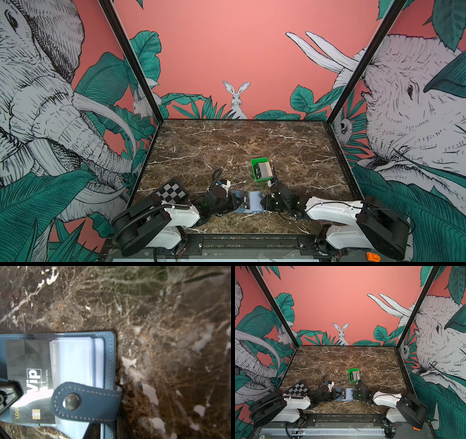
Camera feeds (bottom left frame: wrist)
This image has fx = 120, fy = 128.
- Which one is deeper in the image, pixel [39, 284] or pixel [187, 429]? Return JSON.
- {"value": "pixel [39, 284]"}
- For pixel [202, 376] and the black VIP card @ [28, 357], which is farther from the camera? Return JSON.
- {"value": "black VIP card @ [28, 357]"}
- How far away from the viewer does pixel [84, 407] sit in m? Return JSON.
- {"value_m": 0.070}
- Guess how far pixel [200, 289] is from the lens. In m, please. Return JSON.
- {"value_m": 0.067}
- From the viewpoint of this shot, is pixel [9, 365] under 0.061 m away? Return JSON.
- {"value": false}
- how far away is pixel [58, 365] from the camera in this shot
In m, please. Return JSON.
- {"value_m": 0.110}
